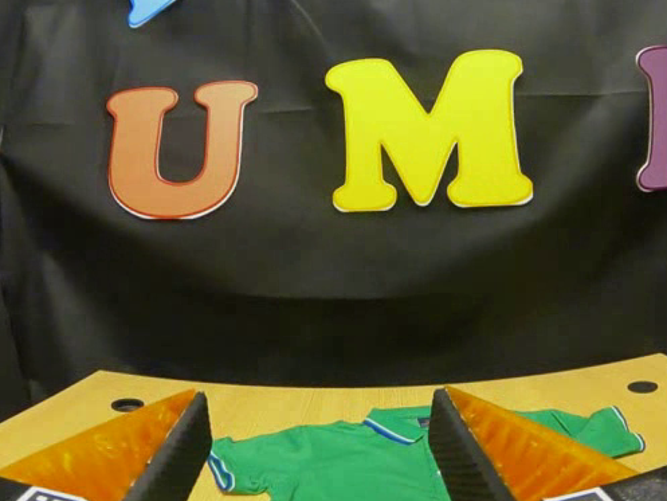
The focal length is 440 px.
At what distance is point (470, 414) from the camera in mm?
131

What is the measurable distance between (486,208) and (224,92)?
0.53 m

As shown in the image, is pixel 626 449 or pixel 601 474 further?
pixel 626 449

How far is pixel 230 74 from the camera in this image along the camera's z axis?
0.73 metres

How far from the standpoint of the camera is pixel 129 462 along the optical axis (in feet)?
0.31

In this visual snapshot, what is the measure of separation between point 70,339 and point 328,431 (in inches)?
24.59

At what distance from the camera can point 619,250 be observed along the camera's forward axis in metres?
0.67

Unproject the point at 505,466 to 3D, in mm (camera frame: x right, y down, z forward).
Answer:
(46, 69, 98)

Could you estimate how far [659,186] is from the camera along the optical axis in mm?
612

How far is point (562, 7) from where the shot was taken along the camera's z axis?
1.939ft

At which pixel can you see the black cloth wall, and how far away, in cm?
(424, 277), 70.6 cm

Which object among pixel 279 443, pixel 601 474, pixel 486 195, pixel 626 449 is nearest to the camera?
pixel 601 474

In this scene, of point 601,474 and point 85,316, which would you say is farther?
point 85,316

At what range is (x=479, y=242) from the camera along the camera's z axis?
687mm

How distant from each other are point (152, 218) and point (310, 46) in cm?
46.3

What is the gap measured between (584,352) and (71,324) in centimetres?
103.9

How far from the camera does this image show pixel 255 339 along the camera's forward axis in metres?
0.76

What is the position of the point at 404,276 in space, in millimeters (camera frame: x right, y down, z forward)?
(118, 50, 710)
